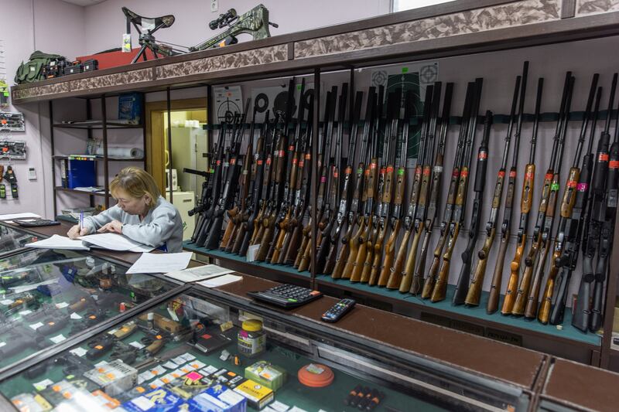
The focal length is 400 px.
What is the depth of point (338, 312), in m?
1.025
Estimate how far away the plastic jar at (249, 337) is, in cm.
106.0
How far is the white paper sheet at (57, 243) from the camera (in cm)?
175.1
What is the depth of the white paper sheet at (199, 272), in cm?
137.3
